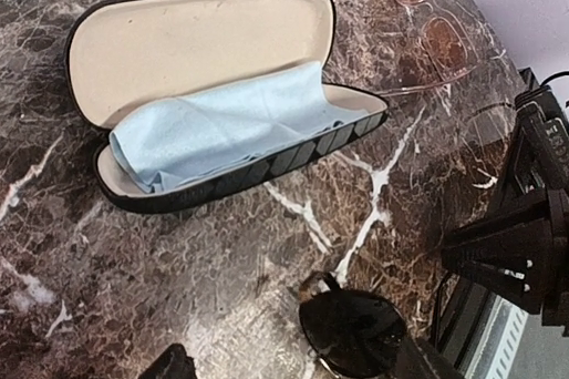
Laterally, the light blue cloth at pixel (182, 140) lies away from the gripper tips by five centimetres to the left.
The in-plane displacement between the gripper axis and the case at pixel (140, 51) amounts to seven centimetres to the left and seven centimetres up.
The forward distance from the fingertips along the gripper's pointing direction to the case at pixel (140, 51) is ten centimetres.
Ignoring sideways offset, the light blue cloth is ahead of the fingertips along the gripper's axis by nine centimetres.
